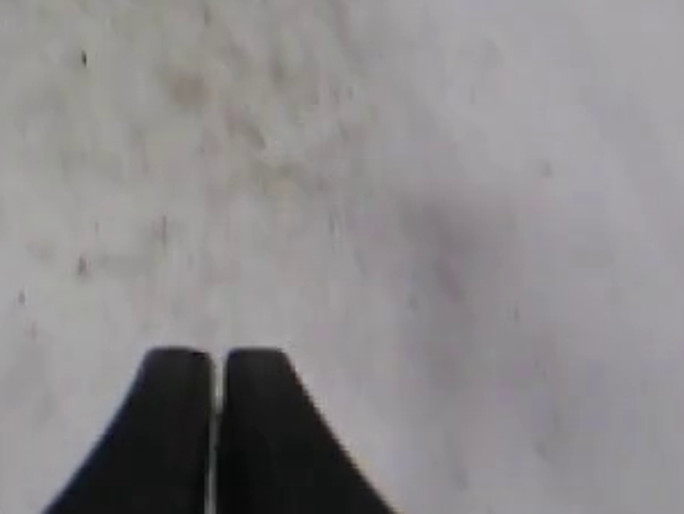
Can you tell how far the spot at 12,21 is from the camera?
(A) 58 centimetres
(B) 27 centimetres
B
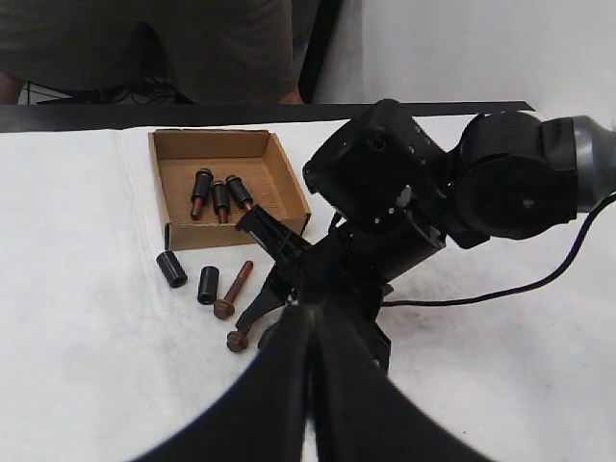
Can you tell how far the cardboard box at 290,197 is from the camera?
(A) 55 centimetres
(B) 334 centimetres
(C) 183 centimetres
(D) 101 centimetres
A
